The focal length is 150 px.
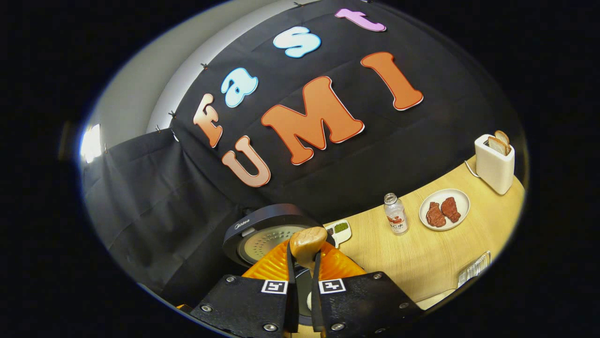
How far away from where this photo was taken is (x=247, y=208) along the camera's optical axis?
86.5cm

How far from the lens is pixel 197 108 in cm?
65.6

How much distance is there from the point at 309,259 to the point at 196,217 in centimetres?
115.1

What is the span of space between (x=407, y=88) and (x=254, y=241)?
0.735 metres

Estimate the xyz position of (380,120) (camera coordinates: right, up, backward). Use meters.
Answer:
(0.303, 0.224, -0.489)

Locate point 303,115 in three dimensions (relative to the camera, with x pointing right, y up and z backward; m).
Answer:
(0.009, 0.259, -0.574)

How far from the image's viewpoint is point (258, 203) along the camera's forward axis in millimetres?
847

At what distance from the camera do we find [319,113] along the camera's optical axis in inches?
21.81

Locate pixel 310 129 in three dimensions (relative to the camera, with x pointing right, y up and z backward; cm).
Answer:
(3.4, 19.7, -59.3)

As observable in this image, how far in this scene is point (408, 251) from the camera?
31.1 centimetres

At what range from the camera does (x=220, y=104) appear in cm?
62.9

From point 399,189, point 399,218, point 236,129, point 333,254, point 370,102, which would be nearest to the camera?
point 333,254

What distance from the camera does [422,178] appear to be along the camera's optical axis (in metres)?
0.510

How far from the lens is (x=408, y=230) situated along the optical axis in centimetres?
38.4

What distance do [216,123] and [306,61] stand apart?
1.900ft

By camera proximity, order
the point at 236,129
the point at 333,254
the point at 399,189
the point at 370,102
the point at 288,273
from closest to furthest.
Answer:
1. the point at 288,273
2. the point at 333,254
3. the point at 370,102
4. the point at 399,189
5. the point at 236,129

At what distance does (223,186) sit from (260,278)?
87.9cm

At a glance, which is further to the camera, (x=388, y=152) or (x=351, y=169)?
(x=351, y=169)

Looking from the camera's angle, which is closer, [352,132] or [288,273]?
[288,273]

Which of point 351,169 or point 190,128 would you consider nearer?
point 351,169

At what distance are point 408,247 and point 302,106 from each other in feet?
2.298

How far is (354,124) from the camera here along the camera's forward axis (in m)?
0.532

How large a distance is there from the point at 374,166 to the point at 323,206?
13.04 inches
